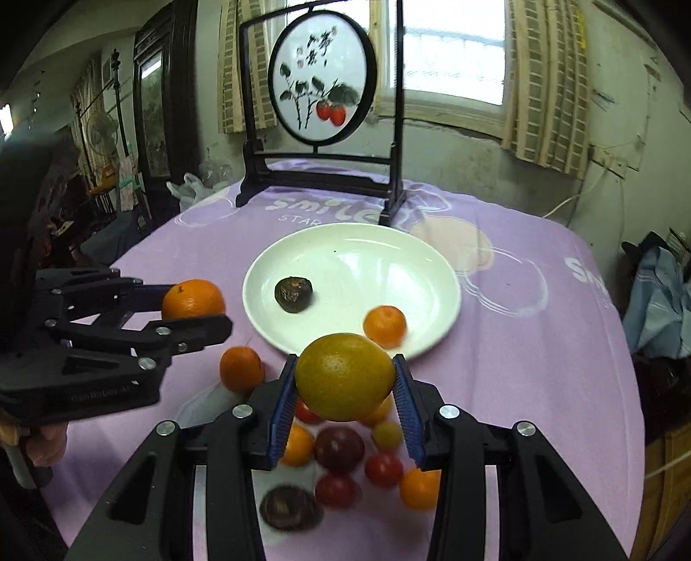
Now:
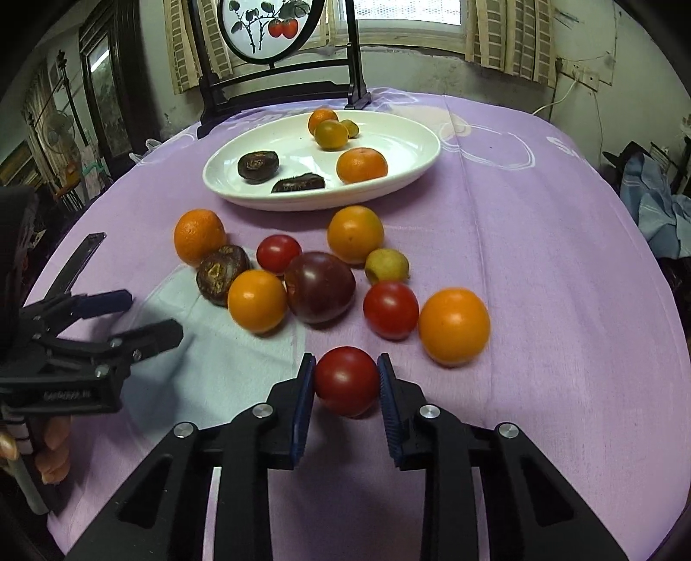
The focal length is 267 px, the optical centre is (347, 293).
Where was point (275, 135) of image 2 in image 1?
[310, 243]
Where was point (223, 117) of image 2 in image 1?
[263, 186]
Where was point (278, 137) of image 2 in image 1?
[313, 246]
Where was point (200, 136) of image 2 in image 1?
[238, 204]
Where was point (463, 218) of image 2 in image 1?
[461, 381]
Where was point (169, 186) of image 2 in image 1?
[207, 271]
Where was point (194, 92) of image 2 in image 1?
[237, 137]
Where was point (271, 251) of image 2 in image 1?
[303, 407]
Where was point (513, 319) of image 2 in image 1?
hidden
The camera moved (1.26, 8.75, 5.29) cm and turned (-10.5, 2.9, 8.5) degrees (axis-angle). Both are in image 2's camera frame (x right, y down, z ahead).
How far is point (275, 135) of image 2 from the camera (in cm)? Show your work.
In image 1: (310, 243)
Lens distortion: too large to triangulate
Depth ~ 31.8 cm
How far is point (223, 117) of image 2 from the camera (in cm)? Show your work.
In image 1: (263, 186)
Lens distortion: too large to triangulate
Depth ~ 48.1 cm
